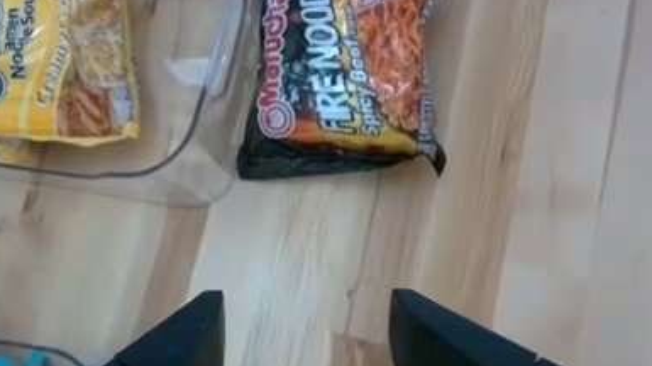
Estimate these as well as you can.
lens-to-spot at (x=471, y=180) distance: 334 millimetres
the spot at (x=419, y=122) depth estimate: 309 millimetres
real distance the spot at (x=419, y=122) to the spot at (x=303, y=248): 98 millimetres
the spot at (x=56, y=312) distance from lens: 333 millimetres
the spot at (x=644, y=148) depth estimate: 331 millimetres
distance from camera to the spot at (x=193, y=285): 330 millimetres
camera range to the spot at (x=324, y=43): 319 millimetres
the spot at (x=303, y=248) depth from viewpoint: 331 millimetres
